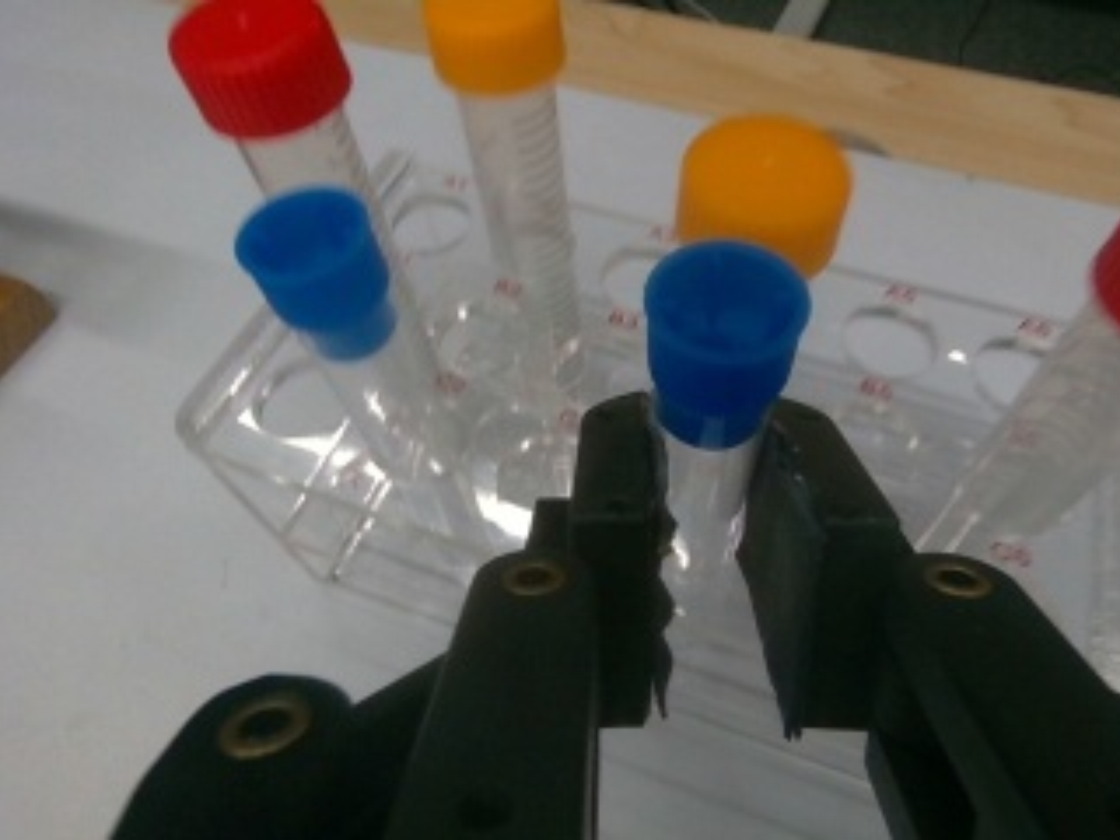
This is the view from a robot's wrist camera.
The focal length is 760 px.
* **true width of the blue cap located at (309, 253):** 1.4 cm
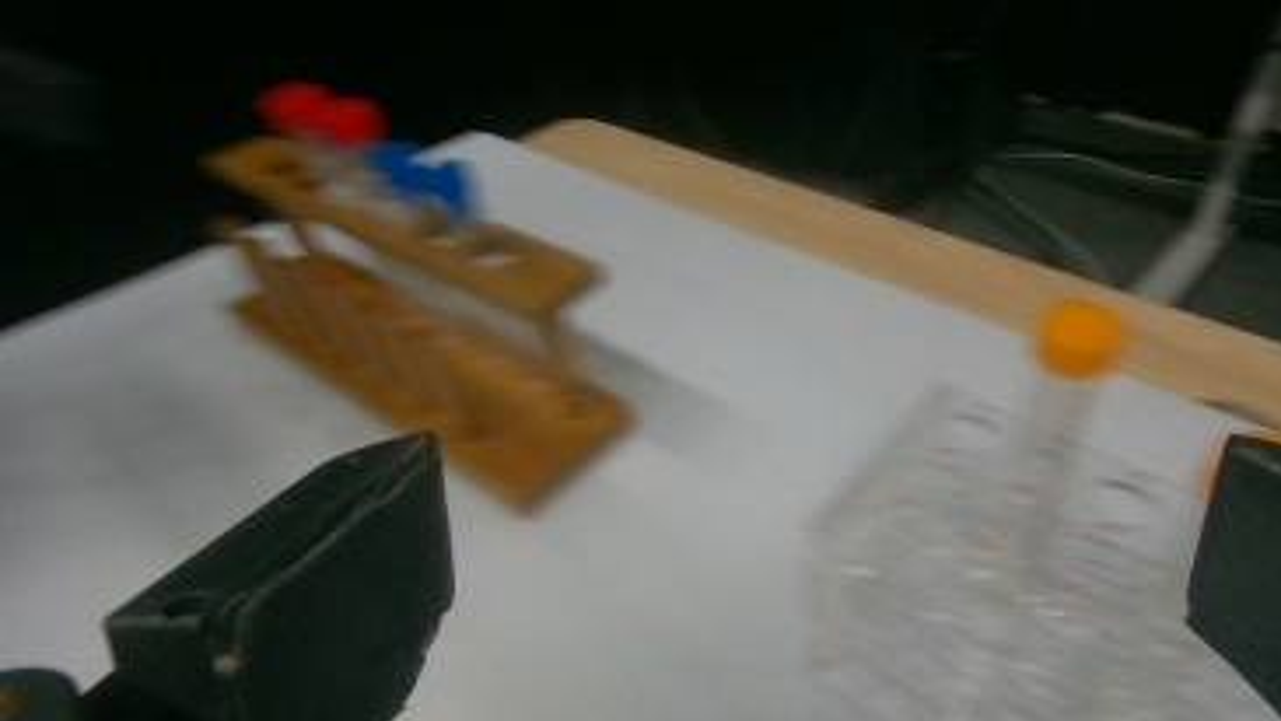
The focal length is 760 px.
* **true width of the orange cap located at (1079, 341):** 2.0 cm
